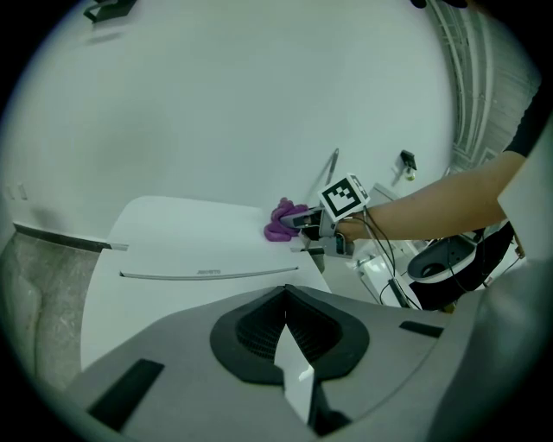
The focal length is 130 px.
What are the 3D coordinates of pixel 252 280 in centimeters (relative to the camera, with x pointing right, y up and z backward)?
(-4.6, -10.1, -20.8)

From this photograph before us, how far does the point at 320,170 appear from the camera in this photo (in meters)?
0.611

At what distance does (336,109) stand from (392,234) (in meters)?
0.551

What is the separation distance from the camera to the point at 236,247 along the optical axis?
243 mm

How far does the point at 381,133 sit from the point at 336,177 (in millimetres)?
414

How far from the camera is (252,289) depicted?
19.6cm

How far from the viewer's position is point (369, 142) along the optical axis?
0.587m

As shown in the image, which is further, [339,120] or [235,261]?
[339,120]

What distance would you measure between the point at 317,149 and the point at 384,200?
0.353 metres

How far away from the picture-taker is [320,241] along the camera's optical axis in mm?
272

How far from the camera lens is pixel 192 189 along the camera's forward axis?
0.450 meters

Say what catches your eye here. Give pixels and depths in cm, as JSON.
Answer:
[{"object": "purple cloth", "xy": [276, 233], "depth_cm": 30.8}, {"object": "closed lid", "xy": [198, 250], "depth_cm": 20.1}]

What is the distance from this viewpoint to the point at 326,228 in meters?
0.234

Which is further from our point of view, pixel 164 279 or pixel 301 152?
pixel 301 152

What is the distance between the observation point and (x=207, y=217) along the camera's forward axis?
0.265m

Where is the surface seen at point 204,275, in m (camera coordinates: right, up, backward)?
(-0.115, -0.085, -0.176)

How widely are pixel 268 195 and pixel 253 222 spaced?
30.8cm
